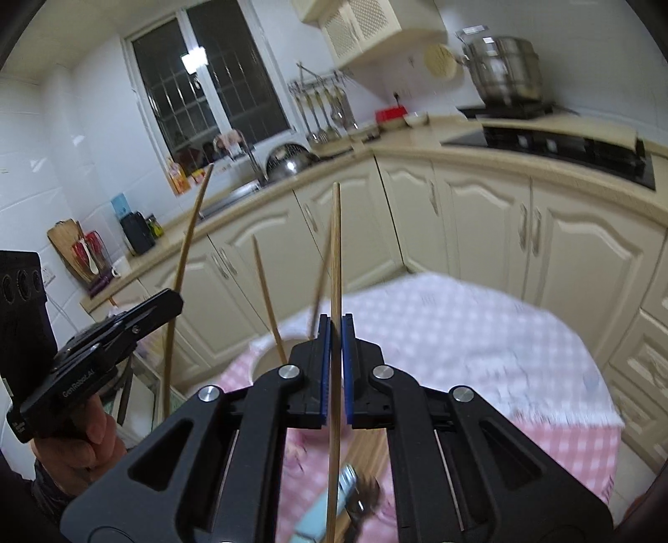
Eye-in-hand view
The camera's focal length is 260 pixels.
The range from the camera to the point at (219, 177) is 1.49 m.
The point at (284, 137) is at a depth of 1.59 m.
The z-distance from the camera to the point at (225, 64) is 1.24 m.
The photo places the point at (160, 211) at a depth of 1.37 m.
The point at (160, 222) sits 1.39 m from the camera.
In the depth comparison of the point at (345, 116) and the point at (318, 176), the closer one is the point at (318, 176).
